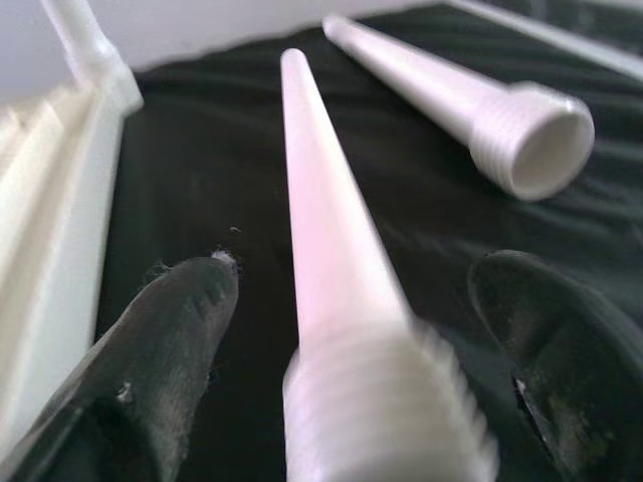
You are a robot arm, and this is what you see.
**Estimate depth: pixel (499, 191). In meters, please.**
0.20

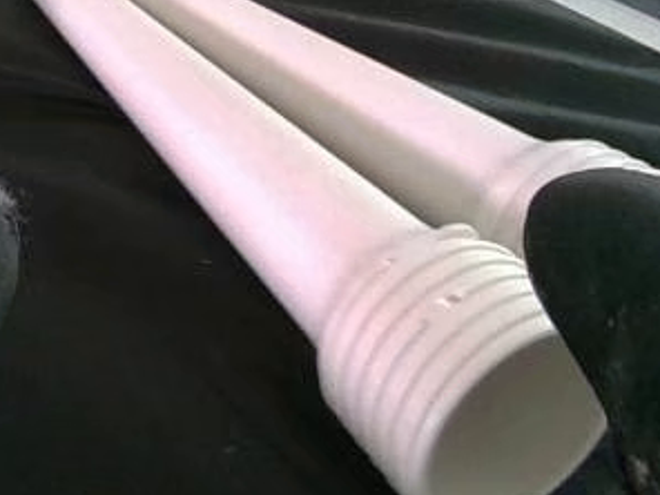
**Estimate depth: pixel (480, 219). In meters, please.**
0.19

